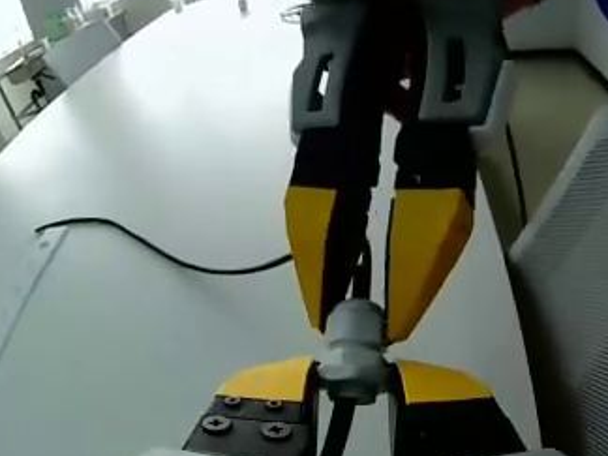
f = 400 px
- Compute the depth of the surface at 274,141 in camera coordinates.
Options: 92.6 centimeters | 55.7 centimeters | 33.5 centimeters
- 55.7 centimeters
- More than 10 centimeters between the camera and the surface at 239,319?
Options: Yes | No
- Yes
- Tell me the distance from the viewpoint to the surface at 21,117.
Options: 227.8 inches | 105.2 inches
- 105.2 inches
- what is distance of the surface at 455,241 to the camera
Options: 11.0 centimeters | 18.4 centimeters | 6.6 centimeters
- 11.0 centimeters
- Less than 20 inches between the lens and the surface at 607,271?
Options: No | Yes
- Yes
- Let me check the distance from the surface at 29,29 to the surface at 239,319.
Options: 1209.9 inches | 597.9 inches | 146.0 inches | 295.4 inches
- 146.0 inches
